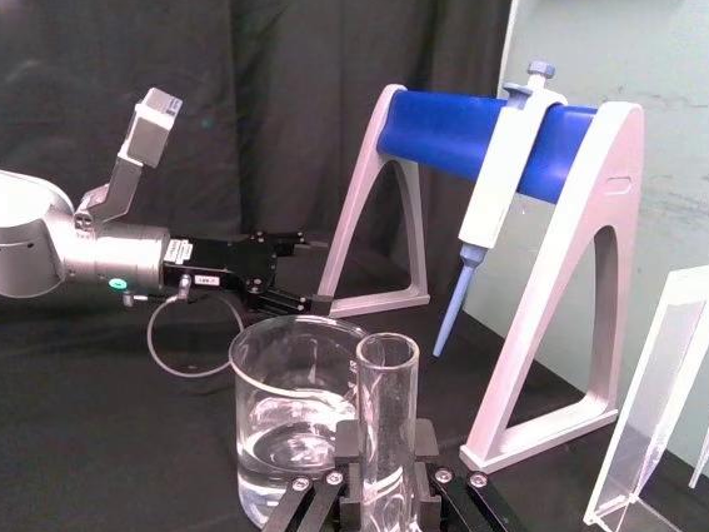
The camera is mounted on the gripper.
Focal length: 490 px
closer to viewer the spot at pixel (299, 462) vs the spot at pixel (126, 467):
The spot at pixel (299, 462).
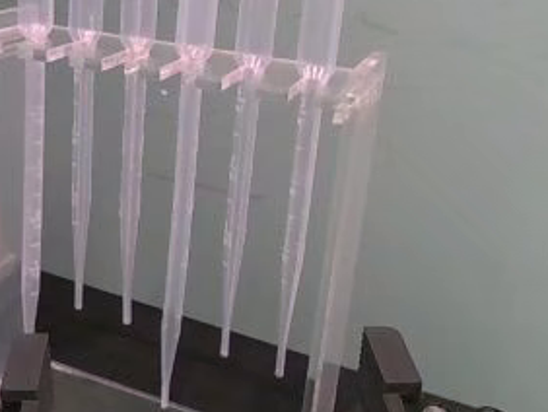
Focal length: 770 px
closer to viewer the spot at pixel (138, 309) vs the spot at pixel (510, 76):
The spot at pixel (138, 309).
